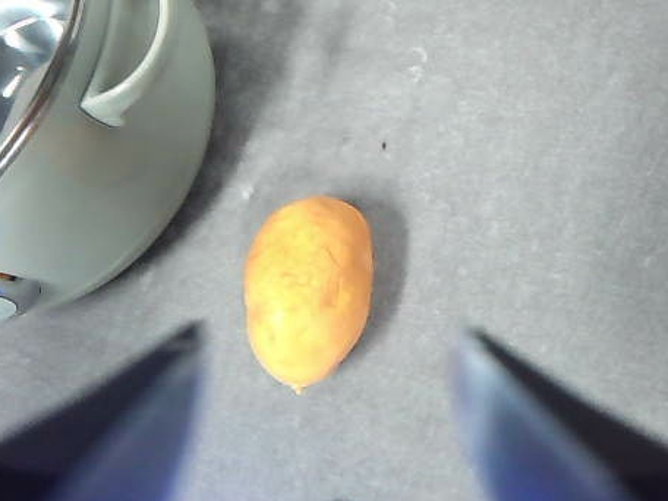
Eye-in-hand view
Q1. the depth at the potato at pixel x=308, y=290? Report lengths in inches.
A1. 11.9 inches

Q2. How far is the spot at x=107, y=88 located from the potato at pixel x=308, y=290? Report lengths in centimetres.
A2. 12.9 centimetres

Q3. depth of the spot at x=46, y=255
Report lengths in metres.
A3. 0.328 metres

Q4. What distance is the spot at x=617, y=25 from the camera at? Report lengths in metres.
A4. 0.340 metres

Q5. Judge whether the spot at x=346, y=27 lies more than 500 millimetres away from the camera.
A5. no

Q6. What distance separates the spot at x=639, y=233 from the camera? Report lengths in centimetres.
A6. 31.6 centimetres

